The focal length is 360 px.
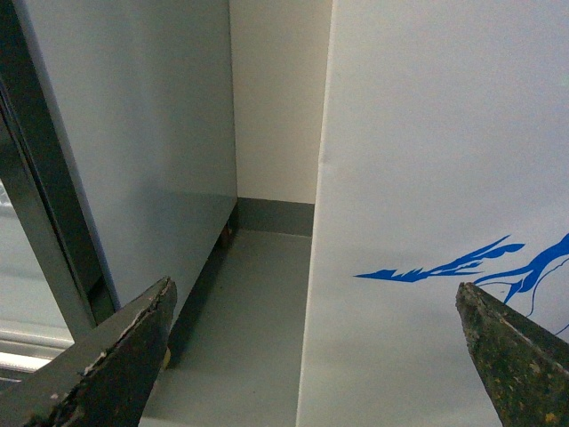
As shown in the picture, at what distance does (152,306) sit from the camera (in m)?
0.084

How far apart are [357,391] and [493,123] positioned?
29.1cm

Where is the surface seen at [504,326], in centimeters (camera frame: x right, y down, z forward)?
(5.1, 2.5, 8.1)

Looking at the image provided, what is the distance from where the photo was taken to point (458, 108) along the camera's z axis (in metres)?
0.204

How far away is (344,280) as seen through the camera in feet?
0.945

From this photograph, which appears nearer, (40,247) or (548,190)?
(548,190)

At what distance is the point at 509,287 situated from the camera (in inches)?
10.61

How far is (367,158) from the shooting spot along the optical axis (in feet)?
0.748

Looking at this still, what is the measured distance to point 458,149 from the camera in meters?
0.216

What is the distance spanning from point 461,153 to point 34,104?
323 mm

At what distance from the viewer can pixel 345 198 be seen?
0.808ft

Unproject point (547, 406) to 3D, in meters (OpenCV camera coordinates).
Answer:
(0.053, 0.038, 0.071)

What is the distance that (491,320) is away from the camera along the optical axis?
8.6 cm

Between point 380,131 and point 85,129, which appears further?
point 85,129

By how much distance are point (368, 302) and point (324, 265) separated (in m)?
0.053

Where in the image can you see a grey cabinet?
(143, 133)

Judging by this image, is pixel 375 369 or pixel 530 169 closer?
pixel 530 169

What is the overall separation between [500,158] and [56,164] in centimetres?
35.2
